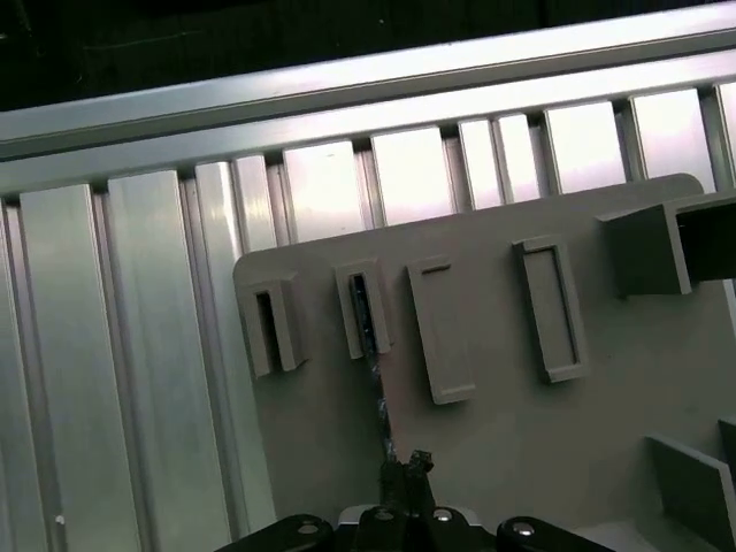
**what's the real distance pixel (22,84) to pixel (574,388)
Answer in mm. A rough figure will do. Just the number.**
1280

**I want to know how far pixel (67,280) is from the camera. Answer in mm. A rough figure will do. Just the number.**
198

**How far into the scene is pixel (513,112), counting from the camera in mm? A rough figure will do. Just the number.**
204

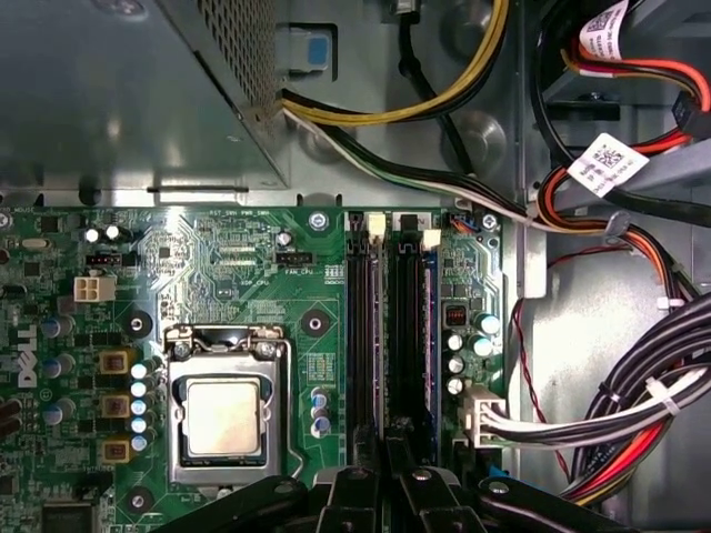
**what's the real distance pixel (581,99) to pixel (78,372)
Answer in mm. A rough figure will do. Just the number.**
247

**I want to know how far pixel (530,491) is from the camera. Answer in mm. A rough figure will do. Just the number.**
94

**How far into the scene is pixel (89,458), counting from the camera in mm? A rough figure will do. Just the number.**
185

